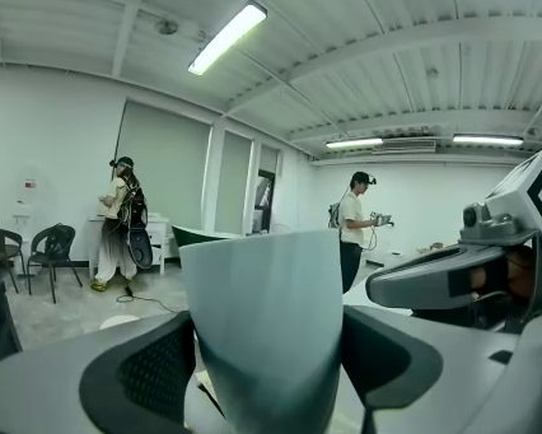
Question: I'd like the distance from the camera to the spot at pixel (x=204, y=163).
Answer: 3.3 metres

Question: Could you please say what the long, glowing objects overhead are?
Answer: Ceiling lights.

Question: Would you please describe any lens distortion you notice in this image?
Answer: The image has a wide-angle, fisheye look, with straight lines in the room appearing curved.

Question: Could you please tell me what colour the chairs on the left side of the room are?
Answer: The chairs on the left are black.

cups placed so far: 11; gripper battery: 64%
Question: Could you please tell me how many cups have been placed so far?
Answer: 11 cups.

